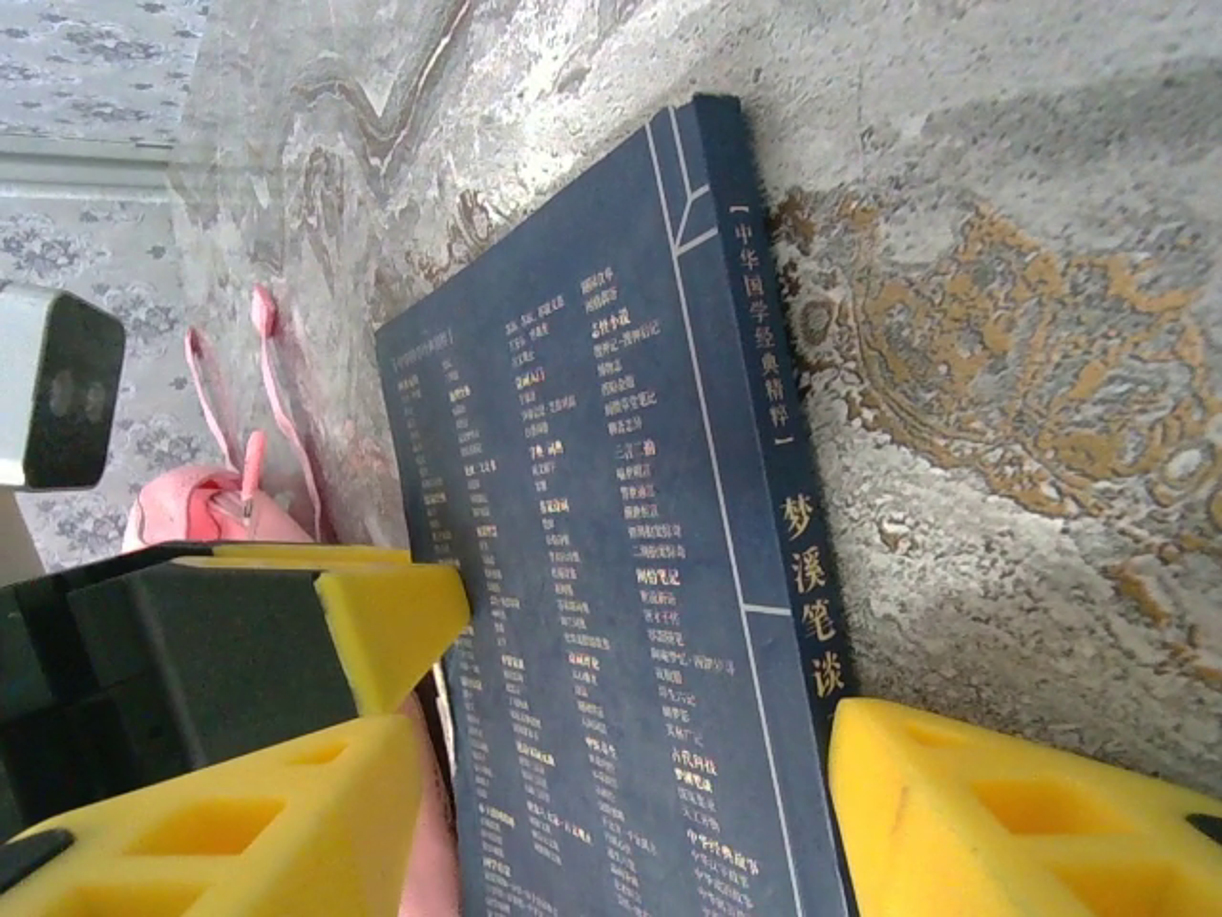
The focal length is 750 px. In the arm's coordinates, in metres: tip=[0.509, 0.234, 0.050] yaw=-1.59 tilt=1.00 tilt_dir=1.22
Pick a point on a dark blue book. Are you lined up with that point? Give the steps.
Dark blue book: pixel (604, 444)
Spot straight below the gripper: (745, 694)
Offset right in the picture ~ -0.031 m
Offset up in the picture ~ 0.032 m
Picture right, in the arm's axes = (cos(yaw), sin(yaw)) = (cos(-1.59), sin(-1.59)) = (-0.019, -1.000)
Picture up, in the arm's axes = (-sin(yaw), cos(yaw)) = (1.000, -0.019)
Move = offset right * picture right + offset up * picture up = -0.031 * (-0.019, -1.000) + 0.032 * (1.000, -0.019) = (0.033, 0.030) m
New position = tip + move = (0.509, 0.234) + (0.033, 0.030) = (0.542, 0.264) m
Length of the move = sqrt(0.033**2 + 0.030**2) = 0.045 m
Lined up (within 0.02 m)? 0.045 >= 0.02, so no
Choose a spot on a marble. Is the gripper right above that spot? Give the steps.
Marble: pixel (995, 190)
Spot straight below the gripper: (745, 694)
Offset right in the picture ~ 0.029 m
Offset up in the picture ~ 0.064 m
Picture right, in the arm's axes = (cos(yaw), sin(yaw)) = (cos(-1.59), sin(-1.59)) = (-0.019, -1.000)
Picture up, in the arm's axes = (-sin(yaw), cos(yaw)) = (1.000, -0.019)
Move = offset right * picture right + offset up * picture up = 0.029 * (-0.019, -1.000) + 0.064 * (1.000, -0.019) = (0.063, -0.030) m
New position = tip + move = (0.509, 0.234) + (0.063, -0.030) = (0.572, 0.204) m
Length of the move = sqrt(0.063**2 + (-0.030)**2) = 0.070 m
Lined up (within 0.02 m)? 0.070 >= 0.02, so no
